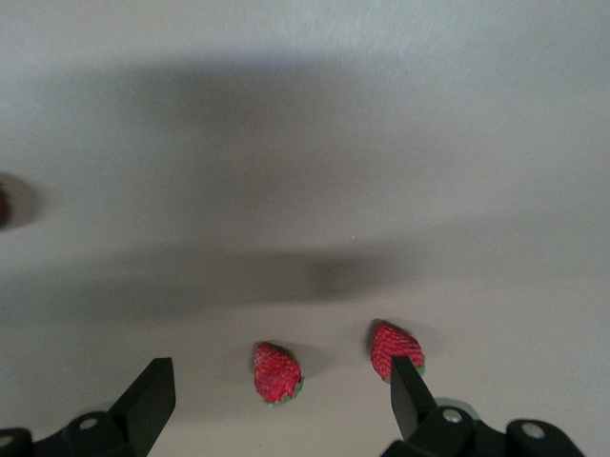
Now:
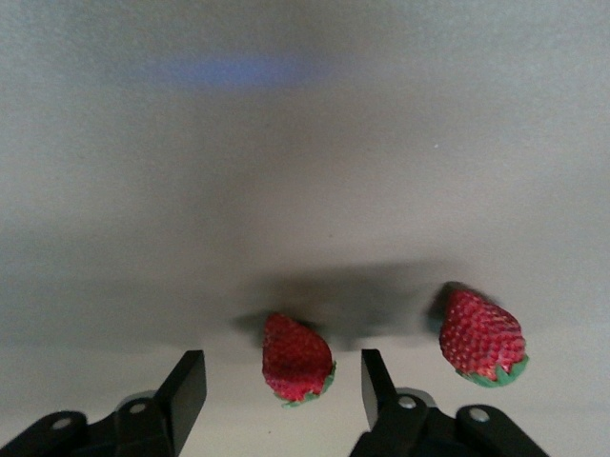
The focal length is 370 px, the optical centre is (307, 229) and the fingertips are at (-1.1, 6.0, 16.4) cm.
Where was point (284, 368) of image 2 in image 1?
[268, 379]
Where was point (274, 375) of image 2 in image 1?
[262, 384]
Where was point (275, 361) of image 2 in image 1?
[263, 374]
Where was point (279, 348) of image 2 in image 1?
[264, 363]
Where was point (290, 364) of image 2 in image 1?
[272, 376]
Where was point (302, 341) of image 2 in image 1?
[280, 360]
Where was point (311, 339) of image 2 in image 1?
[286, 358]
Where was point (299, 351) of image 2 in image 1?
[276, 364]
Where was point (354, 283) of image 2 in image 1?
[313, 320]
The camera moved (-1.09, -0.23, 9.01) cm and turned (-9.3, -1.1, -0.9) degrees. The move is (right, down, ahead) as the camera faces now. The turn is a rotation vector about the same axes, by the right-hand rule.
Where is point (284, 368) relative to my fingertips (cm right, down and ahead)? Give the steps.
Match in image 1: (268, 379)
Lens distortion: small
Corrected for the turn = (268, 379) rotated by (9.3, 1.1, 0.9) degrees = (275, 312)
Parallax in y = 312 - 368 = -56 px
Pixels from centre = 312 - 229 = 83 px
Depth = (focal length * move down - pixels from centre * move ahead) / parallax = (370 * (-0.23) - 83 * 9.01) / (-56) = (-85.1 - 747.83) / (-56) = -832.93 / (-56) = 14.9 cm
Right of the camera = (x - centre x) * depth / focal length = (284 - 307) * 14.9 / 370 = -0.9 cm
Down from the camera = (y - centre y) * depth / focal length = (368 - 229) * 14.9 / 370 = 5.6 cm
From the fingertips = (right, down, depth) - fingertips = (-0.9, 5.6, 14.9) - (-1.1, 6.0, 16.4) = (0.2, -0.4, -1.5) cm
If I closed now, would that point be between the fingertips? yes
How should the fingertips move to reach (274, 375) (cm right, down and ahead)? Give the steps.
Match in image 1: (262, 384)
Lens distortion: small
Corrected for the turn = (262, 384) rotated by (9.3, 1.1, 0.9) degrees = (269, 316)
Parallax in y = 316 - 375 = -59 px
Pixels from centre = 316 - 229 = 87 px
Depth = (focal length * move down - pixels from centre * move ahead) / parallax = (370 * (-0.23) - 87 * 9.01) / (-59) = (-85.1 - 783.87) / (-59) = -868.97 / (-59) = 14.7 cm
Right of the camera = (x - centre x) * depth / focal length = (274 - 307) * 14.7 / 370 = -1.3 cm
Down from the camera = (y - centre y) * depth / focal length = (375 - 229) * 14.7 / 370 = 5.8 cm
From the fingertips = (right, down, depth) - fingertips = (-1.3, 5.8, 14.7) - (-1.1, 6.0, 16.4) = (-0.2, -0.2, -1.7) cm
If I closed now, would that point be between the fingertips? yes
